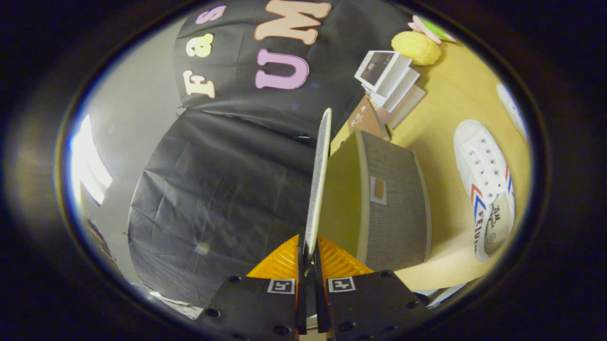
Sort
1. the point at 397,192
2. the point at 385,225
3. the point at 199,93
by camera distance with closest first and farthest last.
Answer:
the point at 385,225
the point at 397,192
the point at 199,93

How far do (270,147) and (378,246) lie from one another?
1020 mm

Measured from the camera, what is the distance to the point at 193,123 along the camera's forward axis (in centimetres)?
101.3

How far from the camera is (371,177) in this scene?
207 mm

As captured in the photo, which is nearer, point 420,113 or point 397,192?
point 397,192

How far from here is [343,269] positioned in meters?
0.080

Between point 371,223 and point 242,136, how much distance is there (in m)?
1.118

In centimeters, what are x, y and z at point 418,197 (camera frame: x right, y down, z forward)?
(20.2, 4.4, 22.8)

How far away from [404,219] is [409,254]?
68mm

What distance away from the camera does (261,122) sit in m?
1.079

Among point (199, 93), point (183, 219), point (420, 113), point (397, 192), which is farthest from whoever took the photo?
point (199, 93)

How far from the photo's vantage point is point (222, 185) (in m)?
0.862

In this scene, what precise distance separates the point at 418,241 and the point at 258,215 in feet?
2.676

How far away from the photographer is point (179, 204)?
0.721 metres

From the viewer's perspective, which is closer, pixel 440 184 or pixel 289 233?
pixel 440 184

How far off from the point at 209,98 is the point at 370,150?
50.53 inches

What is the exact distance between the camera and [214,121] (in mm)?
1025

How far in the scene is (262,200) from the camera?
2.930 feet

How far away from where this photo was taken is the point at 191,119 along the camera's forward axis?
101.5 centimetres

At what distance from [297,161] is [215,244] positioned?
81.1cm

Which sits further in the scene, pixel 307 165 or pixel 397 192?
pixel 307 165

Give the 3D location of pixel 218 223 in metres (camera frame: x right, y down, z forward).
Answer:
(-0.506, 0.310, 0.750)

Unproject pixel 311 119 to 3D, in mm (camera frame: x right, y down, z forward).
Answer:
(29, -444, 983)
